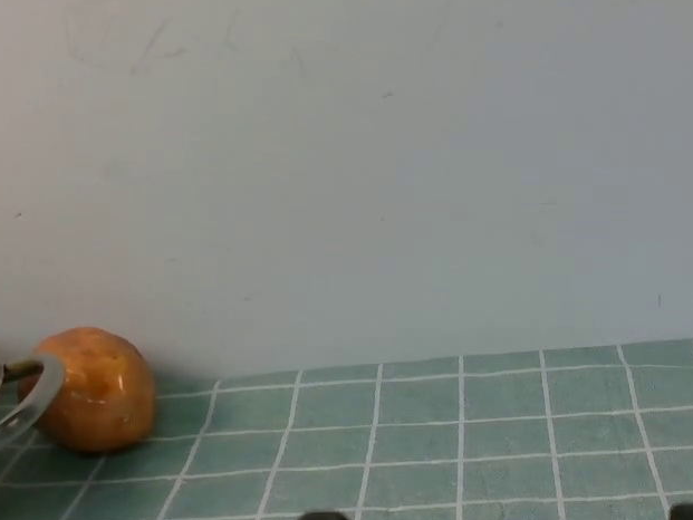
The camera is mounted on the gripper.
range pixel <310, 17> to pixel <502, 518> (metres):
0.271
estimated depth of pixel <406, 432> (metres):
0.534
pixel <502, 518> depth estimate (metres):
0.452
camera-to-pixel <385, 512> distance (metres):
0.470
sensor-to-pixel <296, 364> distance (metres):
0.615
